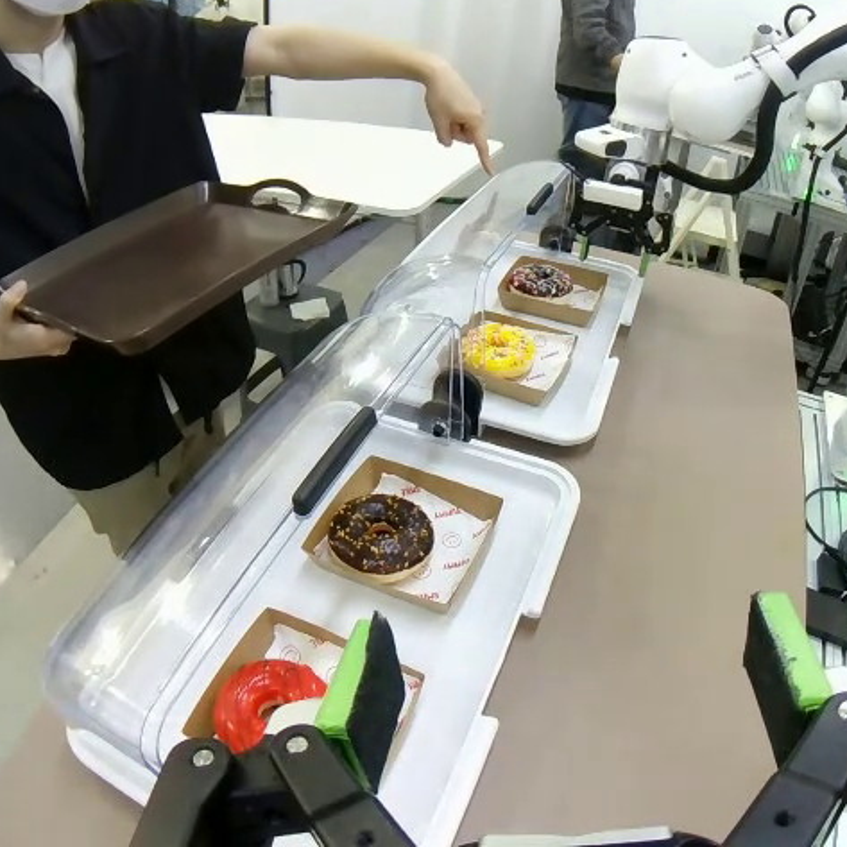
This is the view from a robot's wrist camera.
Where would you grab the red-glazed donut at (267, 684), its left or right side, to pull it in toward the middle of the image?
right
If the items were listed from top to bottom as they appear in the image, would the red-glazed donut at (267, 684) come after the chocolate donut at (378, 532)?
yes
